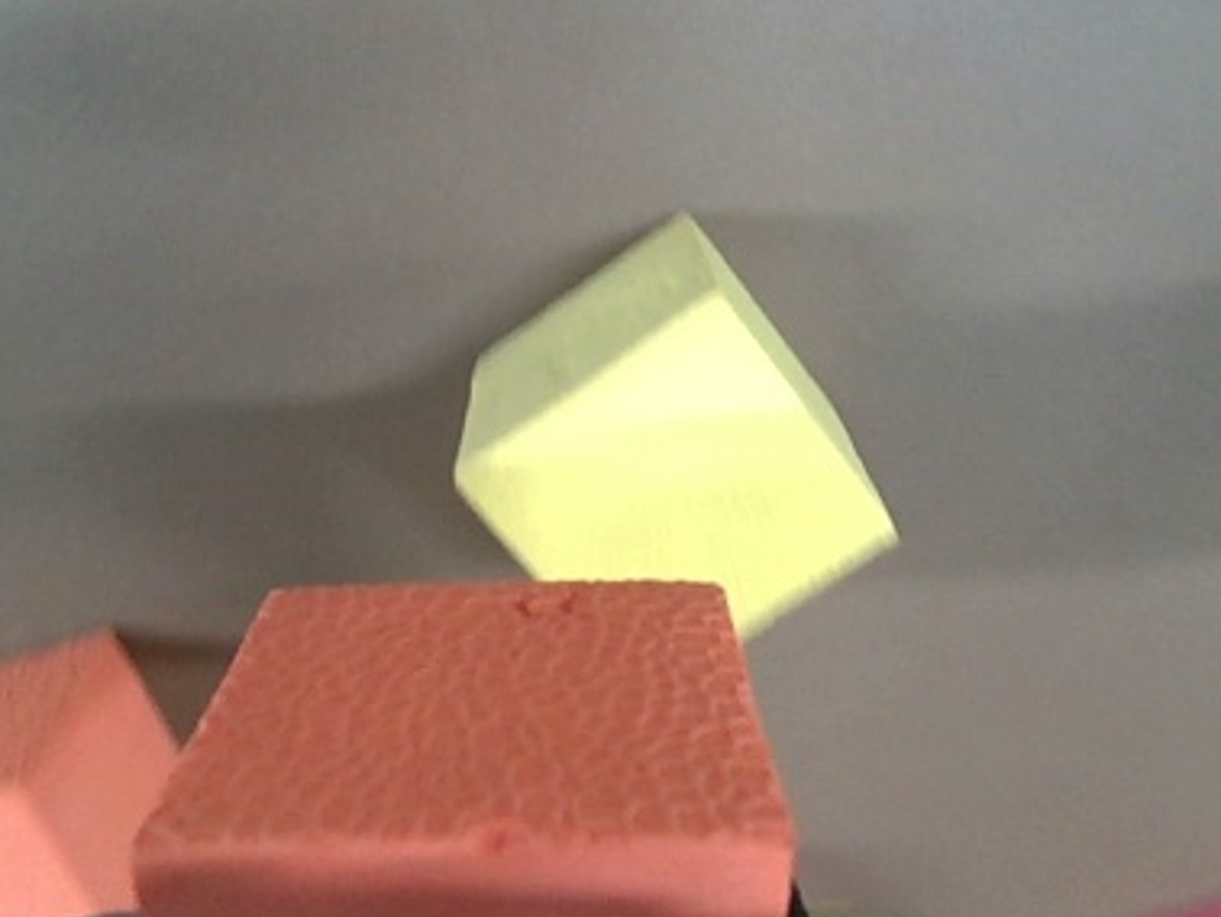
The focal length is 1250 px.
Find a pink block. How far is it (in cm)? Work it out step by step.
Location: (463, 850)
Edges: (137, 862), (793, 862)
Apparent size = 793 − 137 = 656 px
True size ≈ 5.9 cm
Distance from the camera = focal length × true size / apparent size = 1250 × 5.9 / 656 = 11.2 cm
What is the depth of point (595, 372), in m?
0.223
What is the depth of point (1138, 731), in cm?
32.0
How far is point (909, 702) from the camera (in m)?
0.316
